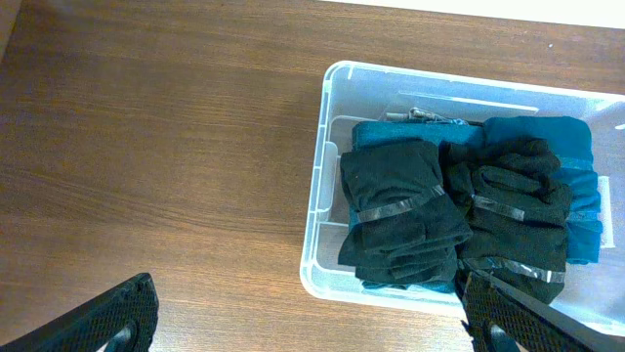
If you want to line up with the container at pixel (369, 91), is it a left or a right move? right
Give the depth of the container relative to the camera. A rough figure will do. 43 centimetres
